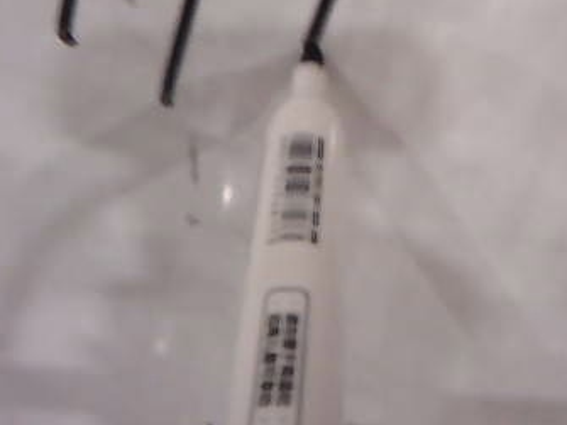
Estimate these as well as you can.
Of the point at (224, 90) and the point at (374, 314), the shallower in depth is the point at (224, 90).
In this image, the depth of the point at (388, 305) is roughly 0.192 m.
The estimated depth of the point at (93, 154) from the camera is 0.178 m.
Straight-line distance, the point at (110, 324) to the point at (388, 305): 0.073 m.
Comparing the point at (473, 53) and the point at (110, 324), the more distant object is the point at (110, 324).
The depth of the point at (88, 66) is 0.165 m.
